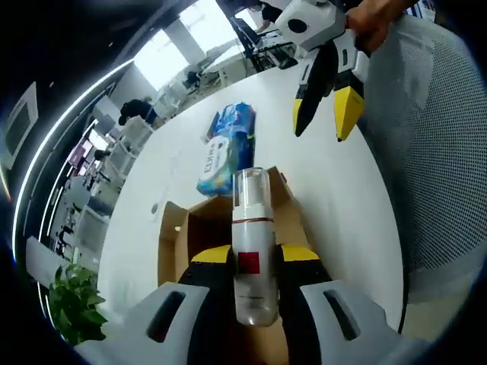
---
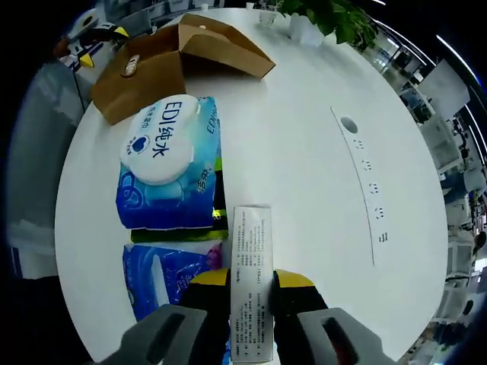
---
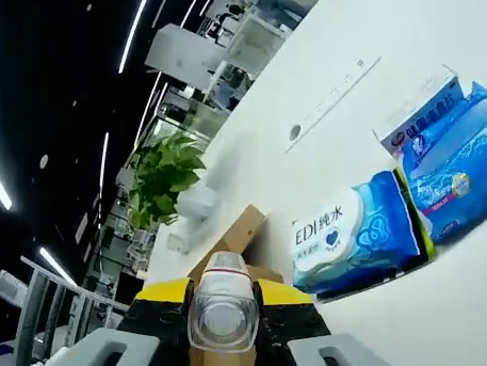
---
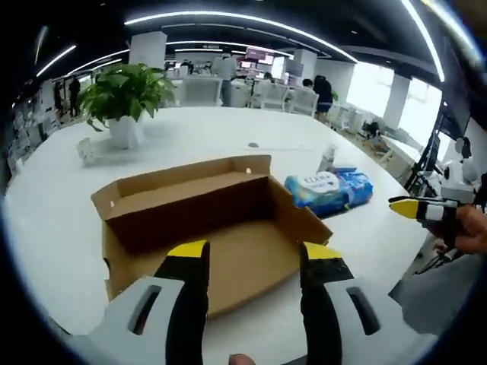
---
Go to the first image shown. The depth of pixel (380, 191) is 194 millimeters.
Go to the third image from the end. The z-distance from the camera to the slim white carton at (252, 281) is 88 millimeters.
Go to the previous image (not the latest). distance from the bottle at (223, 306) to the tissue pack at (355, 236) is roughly 148 millimeters
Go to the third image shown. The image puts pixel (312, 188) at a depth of 368 millimeters.
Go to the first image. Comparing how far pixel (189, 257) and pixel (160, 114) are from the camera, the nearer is pixel (189, 257).
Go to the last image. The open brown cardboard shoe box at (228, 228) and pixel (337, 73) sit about 6926 millimeters from each other.
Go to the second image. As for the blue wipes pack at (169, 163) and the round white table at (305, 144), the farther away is the round white table.
